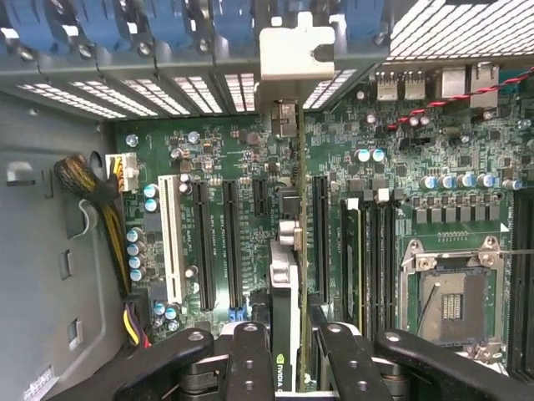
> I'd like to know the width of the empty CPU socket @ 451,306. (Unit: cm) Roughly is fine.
From the image, the width of the empty CPU socket @ 451,306 is estimated at 4 cm.
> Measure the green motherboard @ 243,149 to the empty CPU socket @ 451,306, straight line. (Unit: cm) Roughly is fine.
From the green motherboard @ 243,149 to the empty CPU socket @ 451,306 it is 19 cm.
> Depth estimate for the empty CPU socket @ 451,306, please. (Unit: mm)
The camera is separated from the empty CPU socket @ 451,306 by 239 mm.
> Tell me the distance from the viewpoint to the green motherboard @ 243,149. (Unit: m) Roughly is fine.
The camera is separated from the green motherboard @ 243,149 by 0.23 m.
